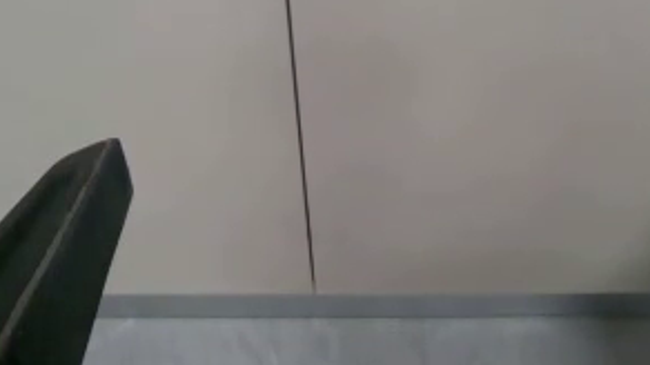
The white double cabinet doors @ (528, 30) — depth? I need it in centimeters. Round it.
Answer: 58
what is distance of the point at (628, 163) to the camera
I need it in centimeters. Round it.
Answer: 68
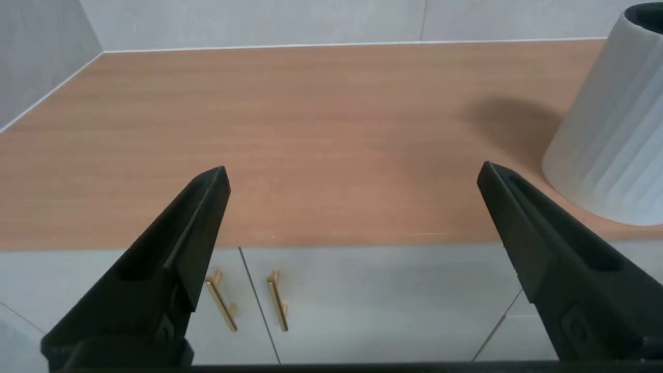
The point at (373, 313) — depth? I need it in centimeters. Round it.
Answer: 57
what is distance of the point at (257, 107) to the camera
I need it in centimeters. Round it.
Answer: 62
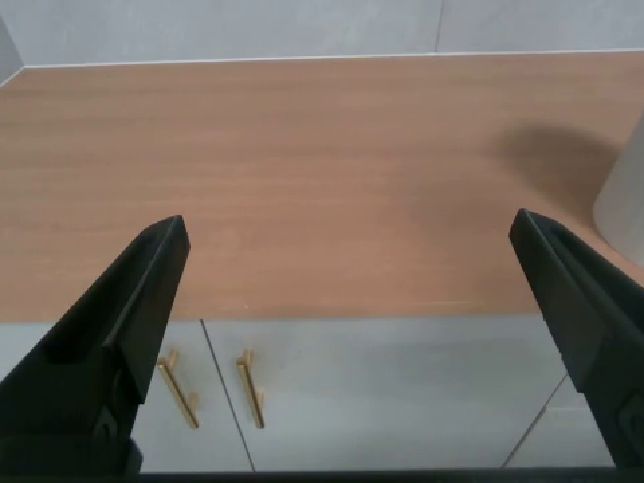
The point at (54, 234) — depth? I need it in centimeters. Round it.
Answer: 48
what is distance of the point at (332, 164) to the camera
I need it in centimeters. Round it.
Answer: 57
